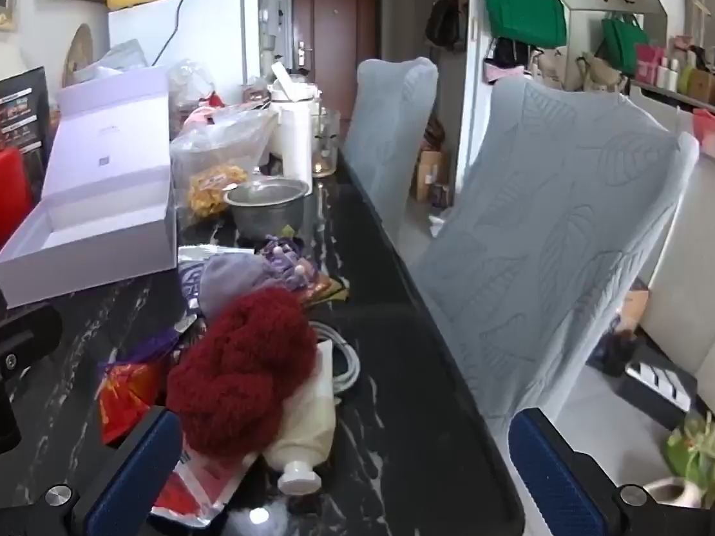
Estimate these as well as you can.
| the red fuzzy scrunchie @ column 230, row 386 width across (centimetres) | 6 |
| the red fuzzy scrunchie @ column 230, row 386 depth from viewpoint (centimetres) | 20 |
